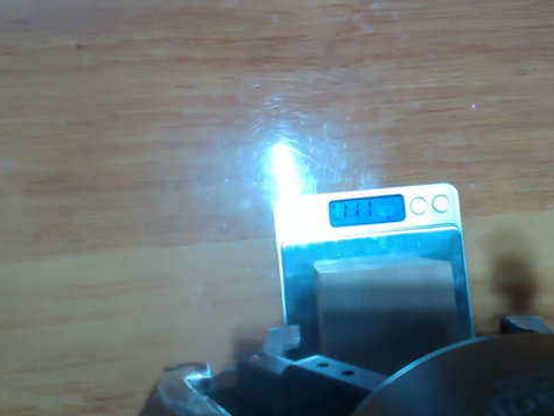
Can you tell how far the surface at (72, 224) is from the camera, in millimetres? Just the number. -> 312
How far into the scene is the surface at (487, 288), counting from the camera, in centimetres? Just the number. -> 30.1
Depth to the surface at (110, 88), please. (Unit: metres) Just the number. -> 0.316
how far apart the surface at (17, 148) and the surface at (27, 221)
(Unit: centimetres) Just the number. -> 4.3
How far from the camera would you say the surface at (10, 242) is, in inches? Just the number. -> 12.3
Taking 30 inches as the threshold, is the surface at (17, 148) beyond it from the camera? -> No
